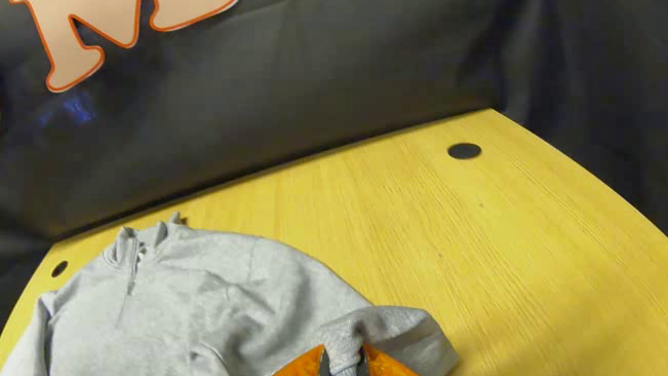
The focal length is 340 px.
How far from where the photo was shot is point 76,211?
1.871 ft

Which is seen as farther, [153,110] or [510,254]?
[153,110]

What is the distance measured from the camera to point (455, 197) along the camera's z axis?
424mm

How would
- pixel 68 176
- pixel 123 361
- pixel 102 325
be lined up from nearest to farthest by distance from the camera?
pixel 123 361 < pixel 102 325 < pixel 68 176

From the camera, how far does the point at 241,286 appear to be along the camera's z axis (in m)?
0.34

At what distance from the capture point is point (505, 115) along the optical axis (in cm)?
62.6

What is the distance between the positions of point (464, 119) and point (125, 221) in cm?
76.0

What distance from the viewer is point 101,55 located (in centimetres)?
42.0

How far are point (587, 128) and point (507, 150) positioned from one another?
0.33m

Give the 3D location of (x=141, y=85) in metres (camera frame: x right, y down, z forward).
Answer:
(-0.331, -0.206, 0.476)

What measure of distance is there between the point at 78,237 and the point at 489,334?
2.806 ft

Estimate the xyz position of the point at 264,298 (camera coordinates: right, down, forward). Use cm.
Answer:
(-7.3, 12.9, 31.9)

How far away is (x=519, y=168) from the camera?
44.0 cm

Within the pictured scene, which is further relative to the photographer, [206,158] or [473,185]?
[206,158]

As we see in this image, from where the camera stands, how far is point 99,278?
1.416ft

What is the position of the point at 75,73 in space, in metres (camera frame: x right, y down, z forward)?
(-0.458, -0.243, 0.417)

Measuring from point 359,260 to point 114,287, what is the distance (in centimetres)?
37.3

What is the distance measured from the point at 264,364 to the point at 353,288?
12.7 centimetres

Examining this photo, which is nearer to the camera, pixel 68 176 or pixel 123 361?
pixel 123 361

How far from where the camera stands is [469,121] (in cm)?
61.3

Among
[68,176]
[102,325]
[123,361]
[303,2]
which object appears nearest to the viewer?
[123,361]

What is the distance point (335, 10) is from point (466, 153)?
345 mm

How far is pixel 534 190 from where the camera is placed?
391 mm
